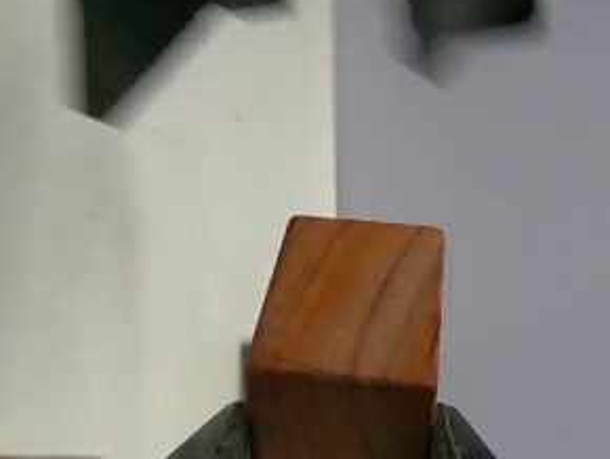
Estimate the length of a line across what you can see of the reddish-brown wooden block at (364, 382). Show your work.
True span ≈ 2.9 cm
Endpoints: (246, 371), (437, 389)
Span in pixels = √((437 - 246)² + (389 - 371)²) = 192 px
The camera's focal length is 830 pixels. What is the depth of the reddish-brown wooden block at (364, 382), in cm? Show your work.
Distance from the camera = focal length × true span / span in pixels = 830 × 2.9 / 192 = 12.5 cm
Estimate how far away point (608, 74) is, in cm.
67.5
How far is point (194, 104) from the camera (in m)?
0.59
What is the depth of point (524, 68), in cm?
71.0
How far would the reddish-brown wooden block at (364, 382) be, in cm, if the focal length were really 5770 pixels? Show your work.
Distance from the camera = focal length × true span / span in pixels = 5770 × 2.9 / 192 = 87.2 cm
